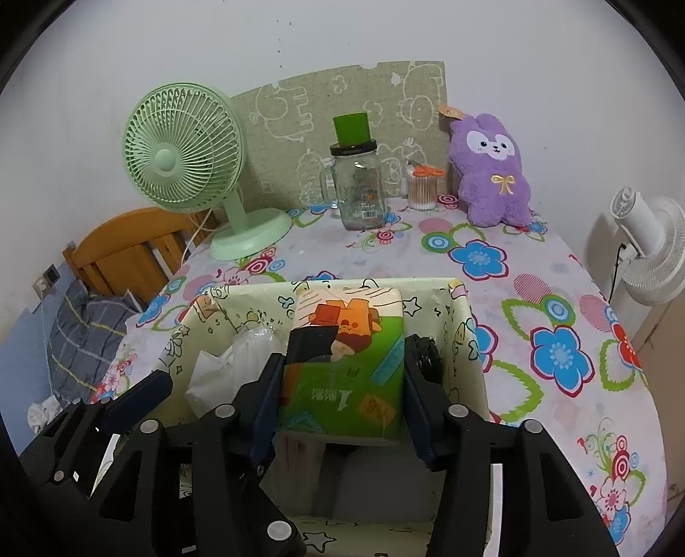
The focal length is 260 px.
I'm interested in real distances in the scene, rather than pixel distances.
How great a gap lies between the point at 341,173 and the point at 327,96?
193mm

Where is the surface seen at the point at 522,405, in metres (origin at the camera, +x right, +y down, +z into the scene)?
(0.149, 0.091, 0.165)

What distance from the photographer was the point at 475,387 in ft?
0.333

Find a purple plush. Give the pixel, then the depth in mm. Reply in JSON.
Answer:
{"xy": [492, 172], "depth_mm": 332}

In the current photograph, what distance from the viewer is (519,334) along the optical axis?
21.6 cm

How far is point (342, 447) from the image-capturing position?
17.0 cm

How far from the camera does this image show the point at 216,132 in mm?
270

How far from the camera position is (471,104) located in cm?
35.7

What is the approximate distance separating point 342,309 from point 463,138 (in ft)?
1.345

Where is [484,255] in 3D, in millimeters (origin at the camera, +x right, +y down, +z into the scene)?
(195, -52, 317)

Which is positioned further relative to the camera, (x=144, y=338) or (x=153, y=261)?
(x=153, y=261)

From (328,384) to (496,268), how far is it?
0.949 ft

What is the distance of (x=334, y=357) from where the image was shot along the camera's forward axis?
0.345ft

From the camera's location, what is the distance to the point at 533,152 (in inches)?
15.09

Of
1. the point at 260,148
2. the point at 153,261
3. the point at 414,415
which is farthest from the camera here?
the point at 153,261

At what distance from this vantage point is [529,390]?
0.563 ft

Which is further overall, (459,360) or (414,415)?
(459,360)

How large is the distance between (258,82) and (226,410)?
55.3cm
